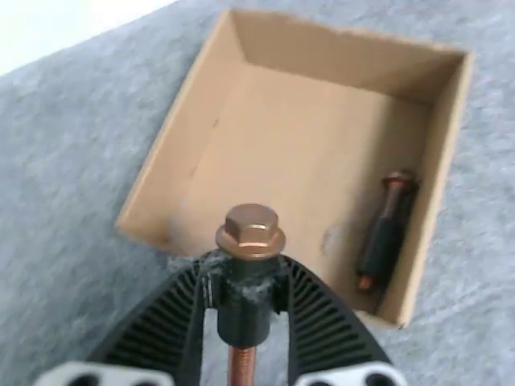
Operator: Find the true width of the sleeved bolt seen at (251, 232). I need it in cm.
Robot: roughly 1.9 cm
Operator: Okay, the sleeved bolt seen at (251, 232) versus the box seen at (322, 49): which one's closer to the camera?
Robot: the sleeved bolt
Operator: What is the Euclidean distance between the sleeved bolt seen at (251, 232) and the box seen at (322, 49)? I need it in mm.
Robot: roughly 177 mm
